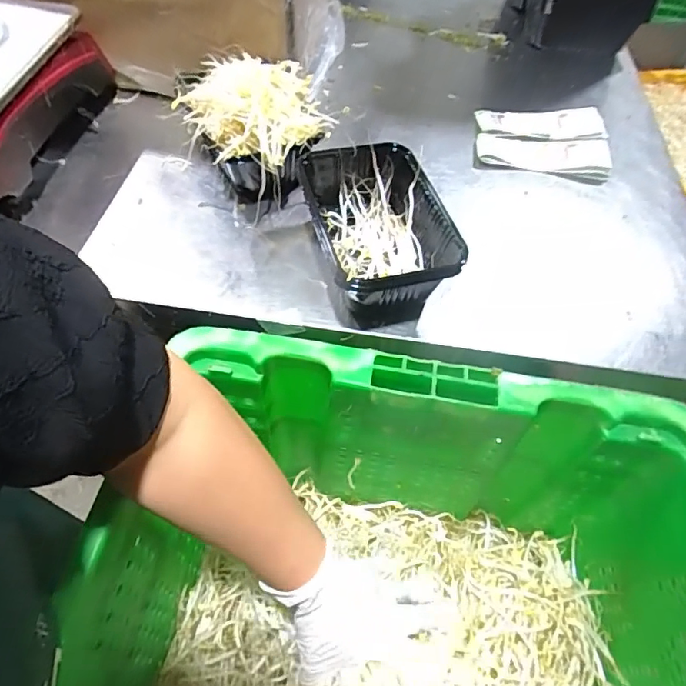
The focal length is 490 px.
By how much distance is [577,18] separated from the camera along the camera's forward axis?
0.746 metres

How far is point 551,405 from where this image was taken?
0.364 metres

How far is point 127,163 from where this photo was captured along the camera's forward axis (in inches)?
23.41

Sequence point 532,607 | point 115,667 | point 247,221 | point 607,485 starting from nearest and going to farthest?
point 115,667 → point 607,485 → point 532,607 → point 247,221

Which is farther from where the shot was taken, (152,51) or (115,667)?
(152,51)

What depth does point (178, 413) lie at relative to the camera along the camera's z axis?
261 millimetres

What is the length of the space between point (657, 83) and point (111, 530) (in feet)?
5.851

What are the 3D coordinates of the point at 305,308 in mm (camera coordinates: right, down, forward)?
(-36, -33, 483)

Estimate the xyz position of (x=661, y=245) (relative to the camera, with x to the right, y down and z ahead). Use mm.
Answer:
(359, -110, 557)

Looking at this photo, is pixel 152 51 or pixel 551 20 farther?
pixel 551 20

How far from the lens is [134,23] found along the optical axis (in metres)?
0.609

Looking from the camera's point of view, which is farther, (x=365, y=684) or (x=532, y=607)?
(x=532, y=607)

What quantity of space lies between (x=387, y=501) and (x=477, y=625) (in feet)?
0.447

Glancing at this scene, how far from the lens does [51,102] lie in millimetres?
549

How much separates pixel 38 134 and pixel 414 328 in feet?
1.533

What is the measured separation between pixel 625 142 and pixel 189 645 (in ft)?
2.483

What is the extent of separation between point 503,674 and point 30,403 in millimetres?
435

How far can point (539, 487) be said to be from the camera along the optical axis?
1.477 ft

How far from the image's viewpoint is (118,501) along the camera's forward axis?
0.296m

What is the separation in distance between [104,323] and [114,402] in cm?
3.6

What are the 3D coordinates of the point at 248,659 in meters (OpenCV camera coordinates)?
(-0.079, 0.263, 0.411)

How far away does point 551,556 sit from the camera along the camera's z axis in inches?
19.05

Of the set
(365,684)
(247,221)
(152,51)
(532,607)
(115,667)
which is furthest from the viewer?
(152,51)
